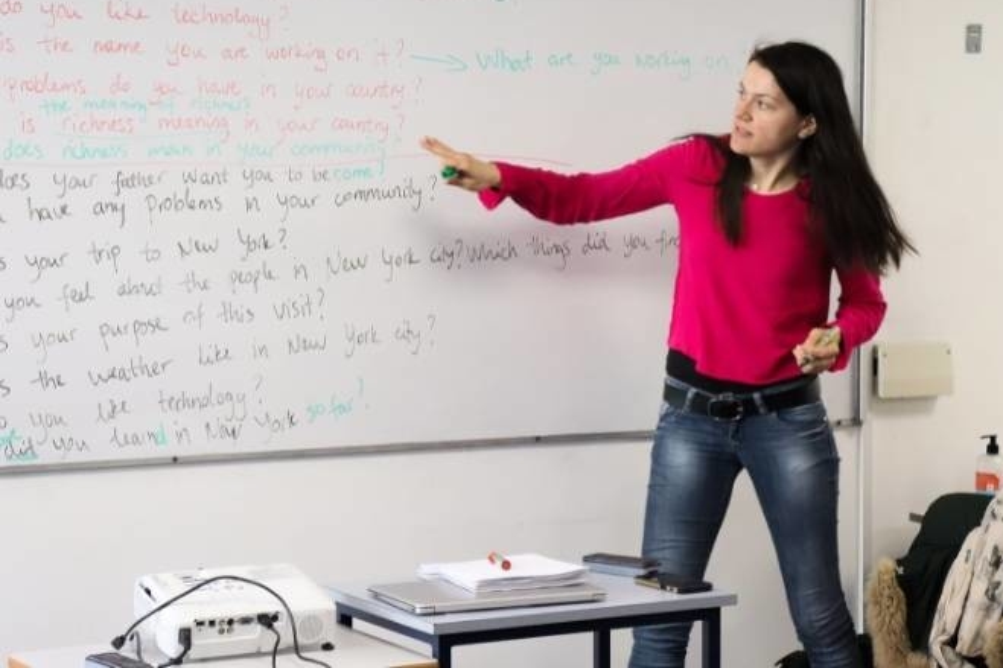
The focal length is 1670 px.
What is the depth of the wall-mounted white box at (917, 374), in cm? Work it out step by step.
Edge pixels: (873, 370), (953, 370)
True size ≈ 21.4 cm
Size in the image = 953 − 873 = 80 px
Depth = focal length × true size ÷ size in the image = 1670 × 21.4 ÷ 80 = 446.7 cm
